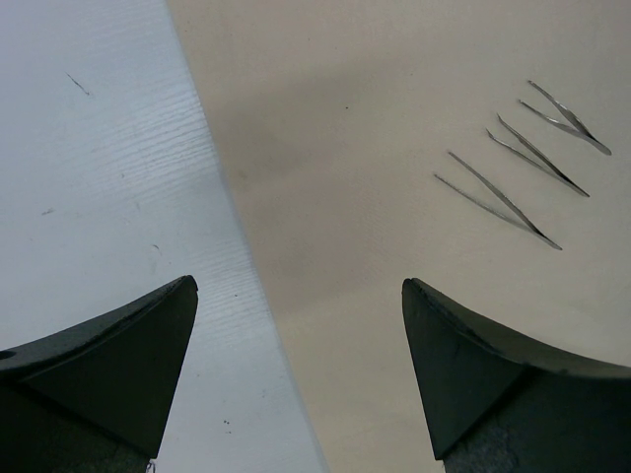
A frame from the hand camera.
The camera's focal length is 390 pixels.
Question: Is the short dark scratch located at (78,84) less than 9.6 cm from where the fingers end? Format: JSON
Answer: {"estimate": false}

